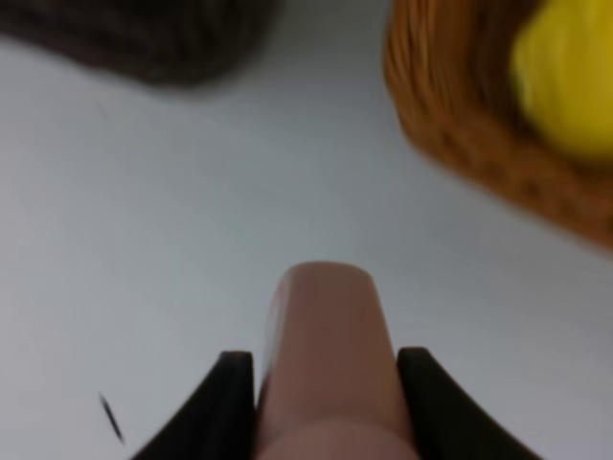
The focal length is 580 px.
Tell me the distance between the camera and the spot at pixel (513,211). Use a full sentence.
The spot at pixel (513,211) lies at roughly 0.292 m from the camera.
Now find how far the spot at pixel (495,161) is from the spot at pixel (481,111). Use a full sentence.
In the real scene, the spot at pixel (481,111) and the spot at pixel (495,161) are separated by 0.024 m, point to point.
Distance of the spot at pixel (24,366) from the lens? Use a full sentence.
The distance between the lens and the spot at pixel (24,366) is 0.293 m.
